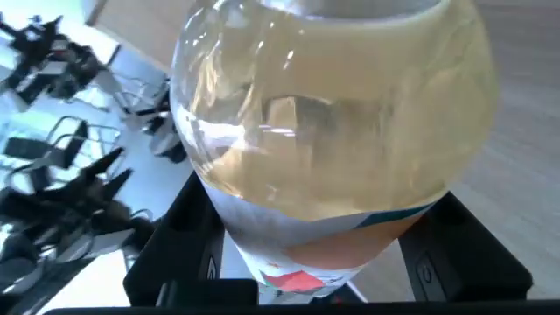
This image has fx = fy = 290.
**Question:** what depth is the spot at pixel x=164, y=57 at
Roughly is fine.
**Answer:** 34 in, roughly.

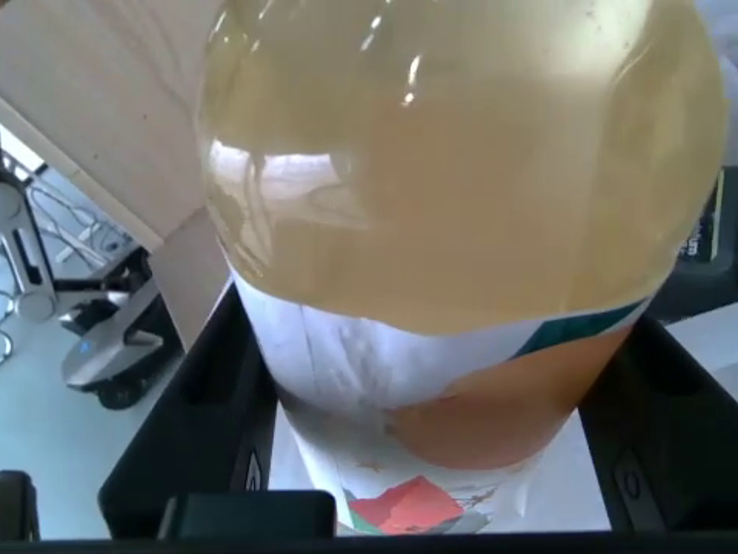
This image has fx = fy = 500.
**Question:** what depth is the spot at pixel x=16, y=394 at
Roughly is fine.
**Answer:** 82 in, roughly.

